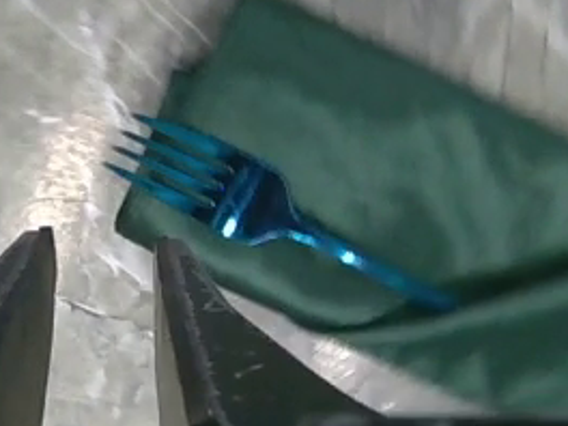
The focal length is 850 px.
20 inches — is pixel (65, 310) closer than that to the camera?
[a] No
[b] Yes

b

6 inches — is pixel (278, 289) closer than that to the camera?
[a] Yes
[b] No

b

5.5 inches — is pixel (347, 151) closer than that to the camera?
[a] Yes
[b] No

b

4.7 inches — is pixel (478, 360) closer than that to the camera?
[a] Yes
[b] No

b

14 inches — is pixel (483, 95) closer than that to the camera?
[a] Yes
[b] No

a

17 inches — is pixel (519, 349) closer than that to the camera?
[a] No
[b] Yes

b

Estimate the camera's range to pixel (291, 67).
[a] 9.7 inches
[b] 5.0 inches

a

